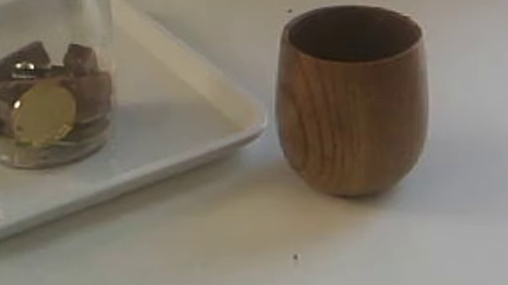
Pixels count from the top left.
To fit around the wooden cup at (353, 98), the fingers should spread three inches.
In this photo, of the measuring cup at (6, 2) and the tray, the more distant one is the tray.
